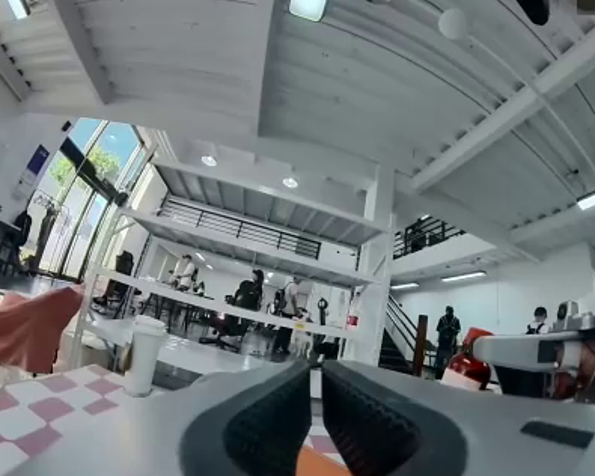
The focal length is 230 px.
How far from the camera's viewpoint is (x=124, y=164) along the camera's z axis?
5238 mm

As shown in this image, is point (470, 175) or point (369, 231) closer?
point (369, 231)

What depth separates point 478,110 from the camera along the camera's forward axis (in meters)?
1.47

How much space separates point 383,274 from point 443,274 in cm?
437.9

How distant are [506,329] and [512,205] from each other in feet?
8.90

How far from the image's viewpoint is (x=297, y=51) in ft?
4.97

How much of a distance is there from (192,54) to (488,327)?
634.2cm

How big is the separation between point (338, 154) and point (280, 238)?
16.544ft

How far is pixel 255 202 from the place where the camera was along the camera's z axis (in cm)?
180.7

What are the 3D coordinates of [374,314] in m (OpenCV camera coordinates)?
(0.604, 0.600, 1.669)

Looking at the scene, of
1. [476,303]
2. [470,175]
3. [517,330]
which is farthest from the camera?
[476,303]

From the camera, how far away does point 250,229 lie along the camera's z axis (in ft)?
23.50

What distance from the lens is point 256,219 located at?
2135 millimetres

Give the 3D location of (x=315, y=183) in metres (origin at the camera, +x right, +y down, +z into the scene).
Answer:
(0.562, -1.752, 7.110)

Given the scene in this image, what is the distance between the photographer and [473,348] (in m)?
0.16

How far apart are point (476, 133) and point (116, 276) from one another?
2.99 m

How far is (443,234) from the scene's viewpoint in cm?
459.8

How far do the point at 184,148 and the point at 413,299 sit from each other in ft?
26.79

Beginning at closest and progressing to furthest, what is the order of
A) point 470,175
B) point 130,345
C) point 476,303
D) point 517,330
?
point 130,345 < point 470,175 < point 517,330 < point 476,303

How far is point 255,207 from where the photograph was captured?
189.0 cm

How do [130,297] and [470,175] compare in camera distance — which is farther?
[470,175]

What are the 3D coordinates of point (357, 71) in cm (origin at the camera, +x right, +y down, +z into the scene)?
(45.4, -132.8, 155.3)

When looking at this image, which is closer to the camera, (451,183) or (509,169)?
(509,169)
